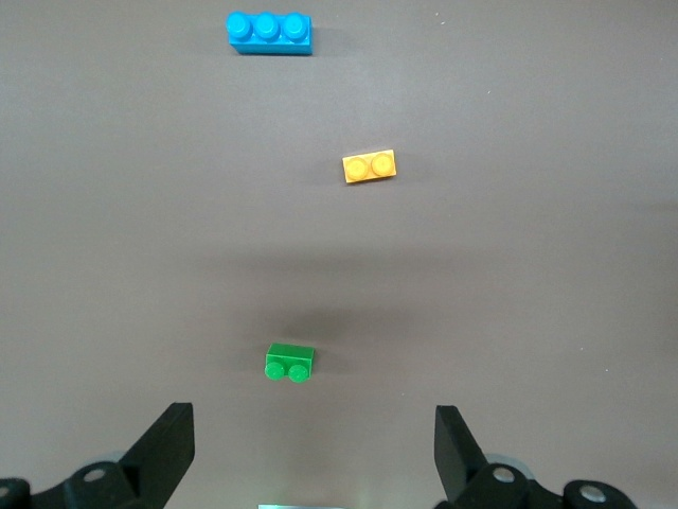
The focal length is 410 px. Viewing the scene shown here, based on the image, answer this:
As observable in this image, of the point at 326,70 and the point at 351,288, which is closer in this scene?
the point at 326,70

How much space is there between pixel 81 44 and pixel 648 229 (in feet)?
2.471

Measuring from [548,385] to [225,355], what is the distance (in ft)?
1.525

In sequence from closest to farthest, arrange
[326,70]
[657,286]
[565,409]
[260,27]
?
[260,27], [326,70], [657,286], [565,409]

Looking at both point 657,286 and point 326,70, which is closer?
point 326,70

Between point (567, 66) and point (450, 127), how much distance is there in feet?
0.504

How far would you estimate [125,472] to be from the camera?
111 millimetres

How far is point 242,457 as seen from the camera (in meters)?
0.619

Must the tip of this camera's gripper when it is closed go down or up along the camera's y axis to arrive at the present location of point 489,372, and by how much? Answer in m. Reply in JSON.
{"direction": "down", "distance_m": 0.100}

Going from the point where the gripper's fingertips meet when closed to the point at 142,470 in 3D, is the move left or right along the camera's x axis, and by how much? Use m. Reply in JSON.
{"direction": "left", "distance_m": 0.047}

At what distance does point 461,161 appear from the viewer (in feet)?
1.706

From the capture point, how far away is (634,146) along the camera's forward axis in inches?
20.27

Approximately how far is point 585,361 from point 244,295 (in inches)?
19.24

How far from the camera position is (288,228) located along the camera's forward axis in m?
0.539

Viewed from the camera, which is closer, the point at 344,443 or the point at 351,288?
the point at 351,288

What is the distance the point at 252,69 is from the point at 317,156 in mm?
128

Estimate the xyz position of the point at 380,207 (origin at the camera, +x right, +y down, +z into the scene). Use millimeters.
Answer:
(50, -67, 533)

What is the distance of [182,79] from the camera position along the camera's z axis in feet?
1.631

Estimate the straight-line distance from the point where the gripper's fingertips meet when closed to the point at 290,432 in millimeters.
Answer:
489

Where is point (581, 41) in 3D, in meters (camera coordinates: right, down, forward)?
(0.283, -0.258, 0.483)

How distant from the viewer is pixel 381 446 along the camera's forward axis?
2.012 feet

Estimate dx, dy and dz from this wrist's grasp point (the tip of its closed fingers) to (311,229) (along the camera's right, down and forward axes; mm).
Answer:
(-29, -101, 375)

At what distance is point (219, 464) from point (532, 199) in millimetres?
591

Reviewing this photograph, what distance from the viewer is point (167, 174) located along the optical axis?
52.4 centimetres

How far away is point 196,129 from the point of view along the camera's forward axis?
0.511m

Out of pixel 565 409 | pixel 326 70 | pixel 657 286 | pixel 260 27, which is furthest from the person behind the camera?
pixel 565 409

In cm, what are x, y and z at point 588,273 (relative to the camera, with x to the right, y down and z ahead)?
(33.3, 1.9, 55.2)
